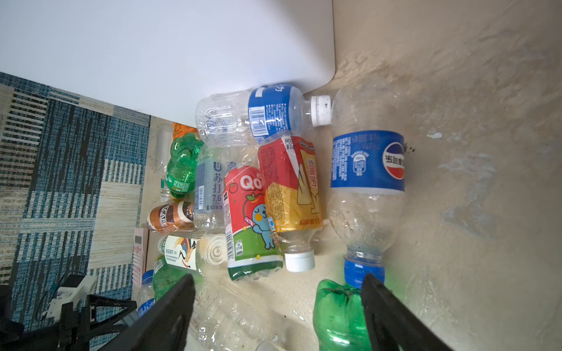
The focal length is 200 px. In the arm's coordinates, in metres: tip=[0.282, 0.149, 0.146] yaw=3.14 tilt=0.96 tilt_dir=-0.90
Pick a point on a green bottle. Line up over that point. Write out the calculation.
Green bottle: pixel (338, 317)
Spot straight below the gripper: (348, 260)
Error right in the image ≈ -0.007 m
Error up in the image ≈ -0.037 m
Image right, in the arm's axes = (cos(yaw), sin(yaw)) = (cos(3.14), sin(3.14)) = (-1.000, 0.002)
Image up, in the arm's axes = (-sin(yaw), cos(yaw)) = (-0.002, -1.000)
Move = error right × image right + error up × image up = -0.007 × (-1.000, 0.002) + (-0.037) × (-0.002, -1.000) = (0.007, 0.037) m
Target = tip + move = (0.282, 0.149) + (0.007, 0.037) = (0.289, 0.186) m
Length of the move = √(0.007² + 0.037²) = 0.038 m
Lined up to begin with (within 0.02 m)? 0.038 ≥ 0.02, so no
